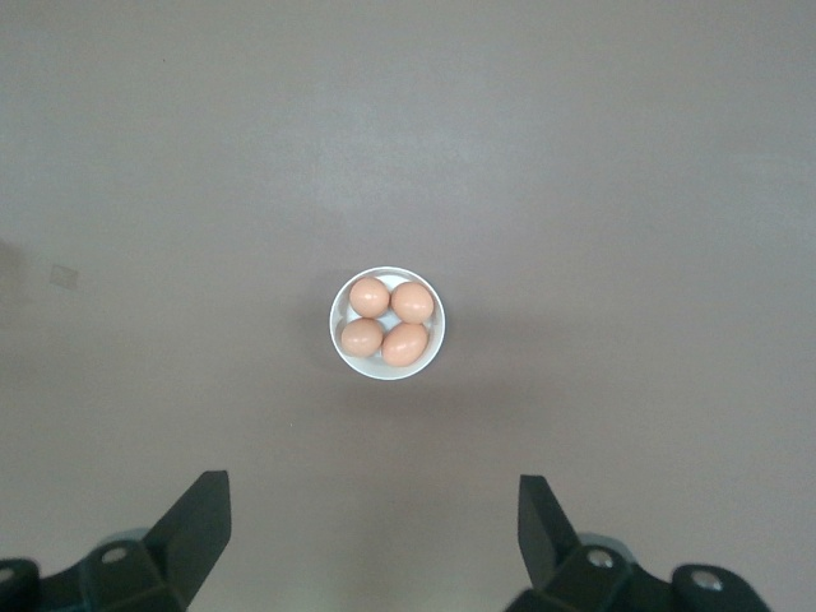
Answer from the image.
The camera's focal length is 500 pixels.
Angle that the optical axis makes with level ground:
81°
